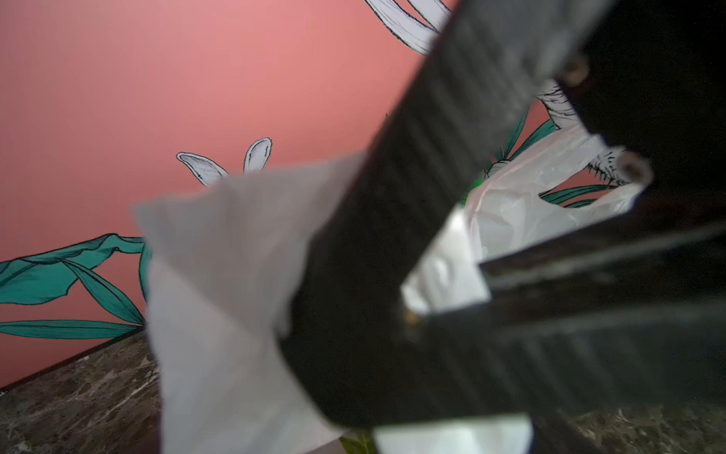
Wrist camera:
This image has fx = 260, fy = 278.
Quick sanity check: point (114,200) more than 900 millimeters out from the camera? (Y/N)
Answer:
N.
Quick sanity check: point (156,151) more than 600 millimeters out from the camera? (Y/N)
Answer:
N.
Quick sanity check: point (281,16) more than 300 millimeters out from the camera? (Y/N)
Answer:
Y.
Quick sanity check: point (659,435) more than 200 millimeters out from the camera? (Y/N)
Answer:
Y.
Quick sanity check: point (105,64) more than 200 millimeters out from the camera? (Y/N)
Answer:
Y.
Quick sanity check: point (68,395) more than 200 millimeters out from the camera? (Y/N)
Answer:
Y.
